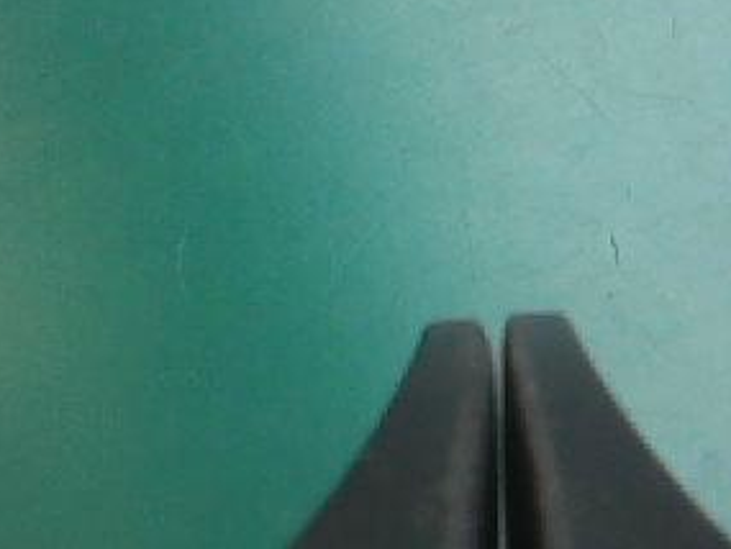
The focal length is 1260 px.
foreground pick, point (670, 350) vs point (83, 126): point (670, 350)
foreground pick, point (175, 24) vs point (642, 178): point (642, 178)
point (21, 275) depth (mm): 359
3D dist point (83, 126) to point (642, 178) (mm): 161
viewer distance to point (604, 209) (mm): 327
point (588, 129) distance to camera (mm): 335
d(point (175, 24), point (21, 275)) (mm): 84
